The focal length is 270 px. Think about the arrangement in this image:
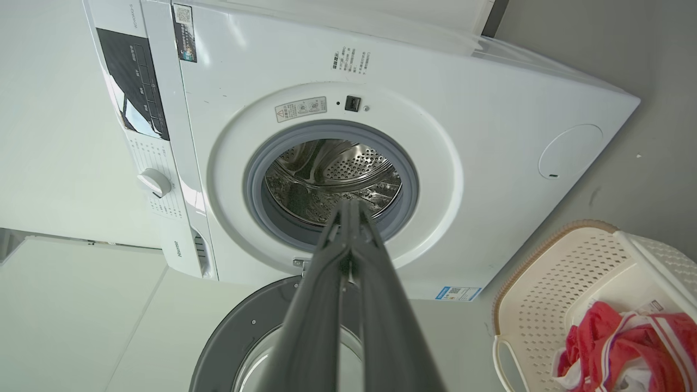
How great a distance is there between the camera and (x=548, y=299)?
50.3cm

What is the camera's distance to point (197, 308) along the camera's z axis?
1120 mm

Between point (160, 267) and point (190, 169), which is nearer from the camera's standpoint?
point (190, 169)

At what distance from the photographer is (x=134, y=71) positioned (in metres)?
0.372

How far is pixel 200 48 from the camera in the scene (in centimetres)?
34.9

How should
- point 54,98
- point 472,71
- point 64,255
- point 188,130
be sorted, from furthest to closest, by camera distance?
point 64,255 → point 54,98 → point 188,130 → point 472,71

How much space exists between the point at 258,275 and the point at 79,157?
94.7 cm

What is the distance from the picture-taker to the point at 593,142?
45.5cm

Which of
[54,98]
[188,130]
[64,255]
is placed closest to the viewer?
[188,130]

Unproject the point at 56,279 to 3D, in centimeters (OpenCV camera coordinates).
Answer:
(-125.5, 37.9, 110.9)

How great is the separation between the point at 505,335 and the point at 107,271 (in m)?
1.557

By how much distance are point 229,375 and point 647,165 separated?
0.851 metres

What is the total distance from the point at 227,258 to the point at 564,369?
697 mm

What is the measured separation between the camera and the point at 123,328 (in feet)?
3.337

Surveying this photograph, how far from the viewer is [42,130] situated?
92.1 centimetres

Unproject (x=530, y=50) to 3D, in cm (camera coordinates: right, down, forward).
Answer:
(49.6, -38.4, 70.9)

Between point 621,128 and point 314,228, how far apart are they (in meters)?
0.648

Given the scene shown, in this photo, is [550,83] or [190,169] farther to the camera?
[190,169]

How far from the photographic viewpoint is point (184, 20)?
330 millimetres

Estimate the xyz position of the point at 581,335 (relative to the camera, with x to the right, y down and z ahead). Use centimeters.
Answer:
(40.1, 24.4, 43.8)

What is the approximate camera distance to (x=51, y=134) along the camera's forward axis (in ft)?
3.042

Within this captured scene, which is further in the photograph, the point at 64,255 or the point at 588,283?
the point at 64,255

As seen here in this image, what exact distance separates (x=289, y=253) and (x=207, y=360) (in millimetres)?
267
